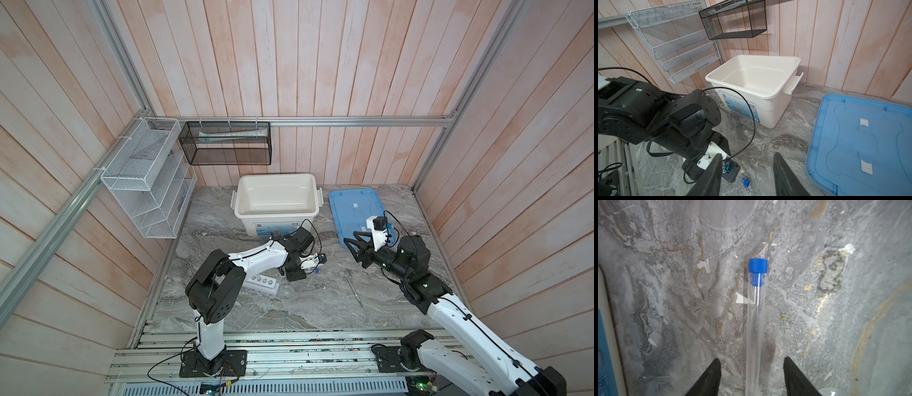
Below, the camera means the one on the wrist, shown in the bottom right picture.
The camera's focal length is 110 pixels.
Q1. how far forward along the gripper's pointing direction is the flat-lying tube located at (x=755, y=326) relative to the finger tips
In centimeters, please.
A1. ~2.7 cm

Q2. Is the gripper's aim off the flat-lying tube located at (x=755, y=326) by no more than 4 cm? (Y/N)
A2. Y

